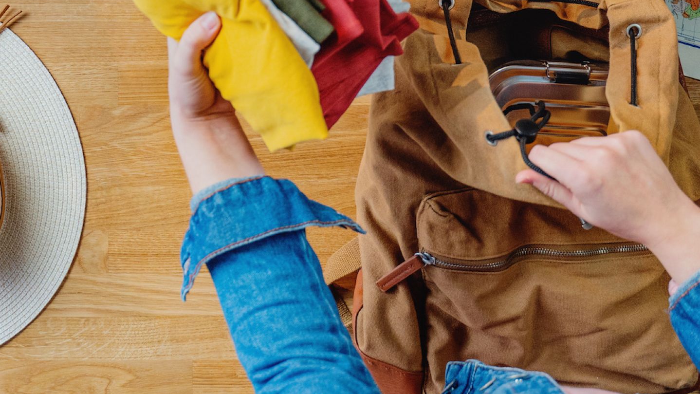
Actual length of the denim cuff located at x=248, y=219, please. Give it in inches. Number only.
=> 4.5
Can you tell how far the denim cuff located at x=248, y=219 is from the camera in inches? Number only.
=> 26.8
